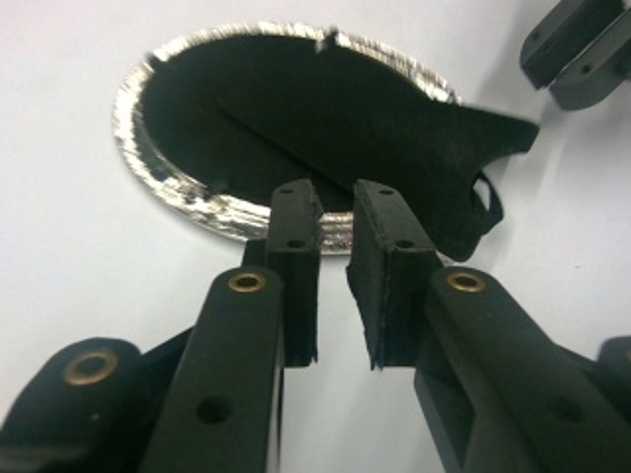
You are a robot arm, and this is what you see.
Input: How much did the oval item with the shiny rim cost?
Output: The photo doesn't show a price, so I can't tell what it cost.
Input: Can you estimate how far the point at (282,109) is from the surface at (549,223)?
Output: 12.3 cm
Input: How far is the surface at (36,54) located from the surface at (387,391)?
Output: 27.3 cm
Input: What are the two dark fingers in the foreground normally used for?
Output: They are normally used for grasping and holding objects between them.
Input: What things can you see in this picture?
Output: I can see a black oval object with a shiny silvery rim and a black flap on it, lying on a white surface, plus dark gripper fingers and another dark jointed part at the upper right.
